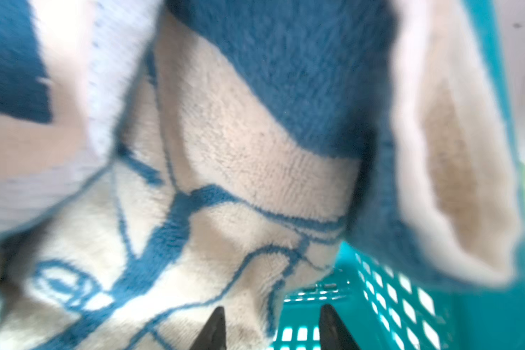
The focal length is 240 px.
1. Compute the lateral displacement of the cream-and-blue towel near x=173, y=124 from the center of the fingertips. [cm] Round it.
Left: 3 cm.
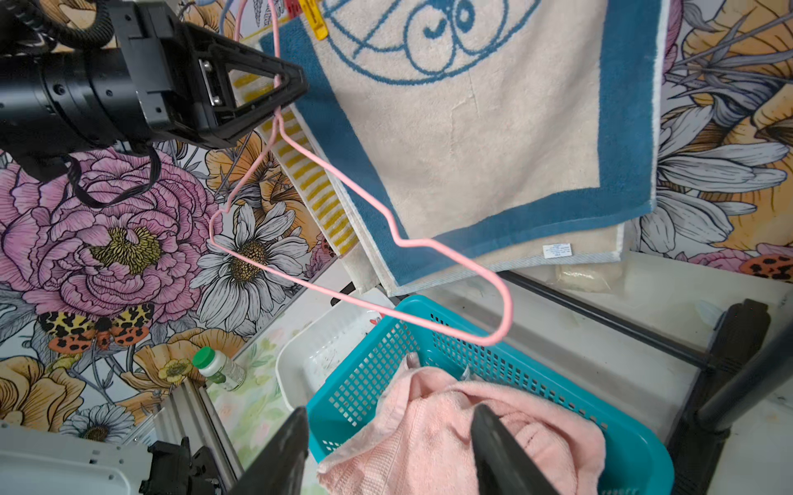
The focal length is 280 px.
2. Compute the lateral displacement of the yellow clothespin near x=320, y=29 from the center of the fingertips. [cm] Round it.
Left: 7 cm.
